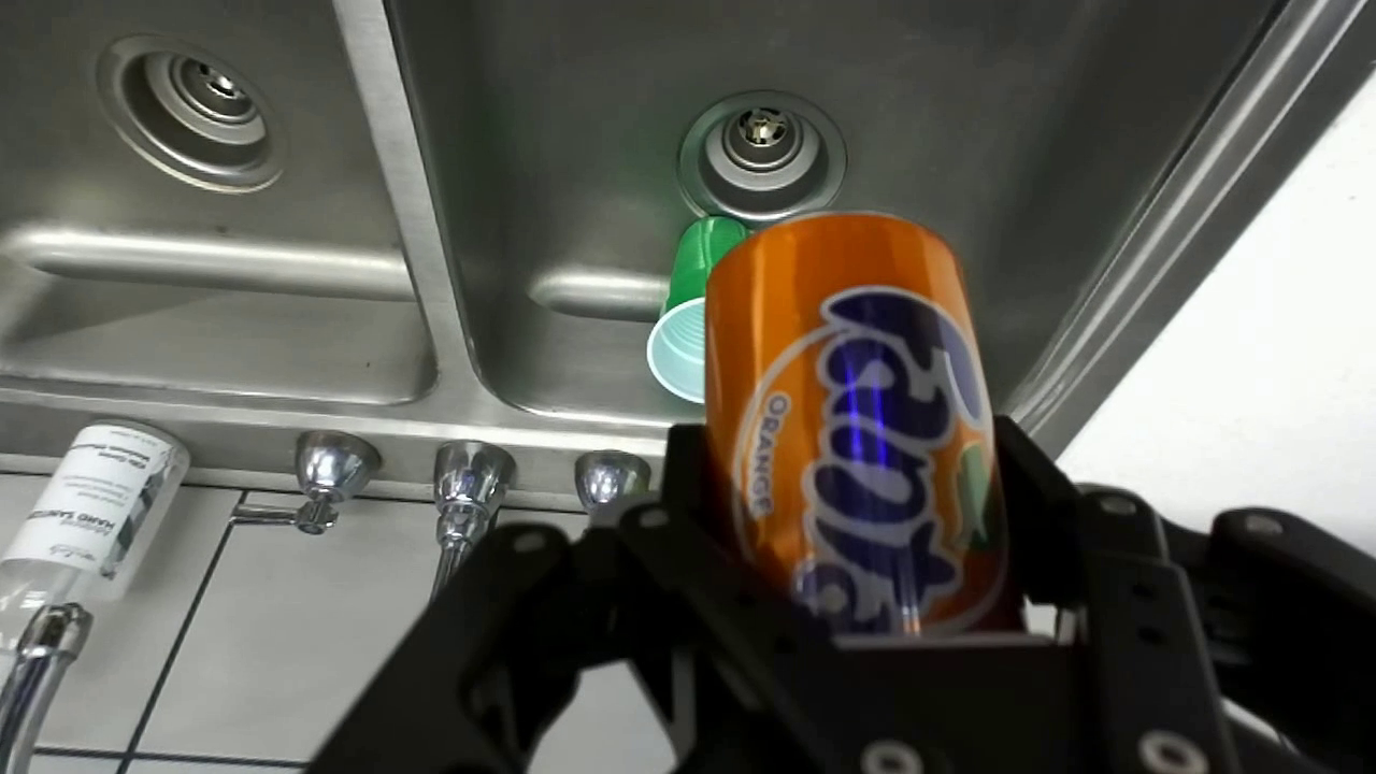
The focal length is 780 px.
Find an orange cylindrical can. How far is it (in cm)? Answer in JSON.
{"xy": [847, 396], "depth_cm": 13.2}
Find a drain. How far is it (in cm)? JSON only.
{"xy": [194, 116], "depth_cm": 55.5}
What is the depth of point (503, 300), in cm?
55.6
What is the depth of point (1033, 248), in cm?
49.2
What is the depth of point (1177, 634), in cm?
8.5
